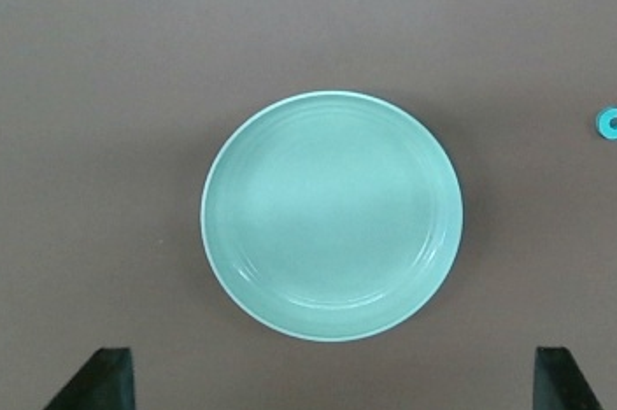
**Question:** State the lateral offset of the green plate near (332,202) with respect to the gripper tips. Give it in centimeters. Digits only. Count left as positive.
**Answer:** 2.7

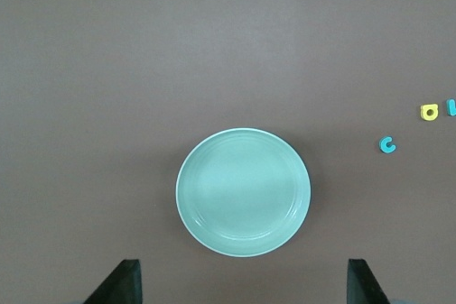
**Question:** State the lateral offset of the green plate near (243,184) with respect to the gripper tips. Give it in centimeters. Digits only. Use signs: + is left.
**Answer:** 2.7

